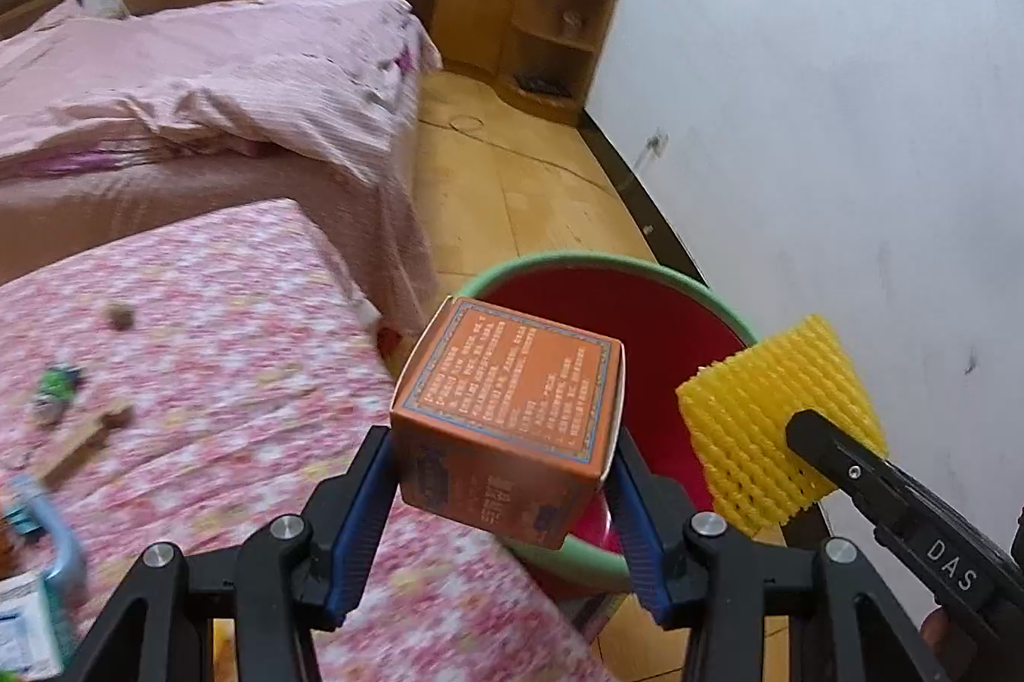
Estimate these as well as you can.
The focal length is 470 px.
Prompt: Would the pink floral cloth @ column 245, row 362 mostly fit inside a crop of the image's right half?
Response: no

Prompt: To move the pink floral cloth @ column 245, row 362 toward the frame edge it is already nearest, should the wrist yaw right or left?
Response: right

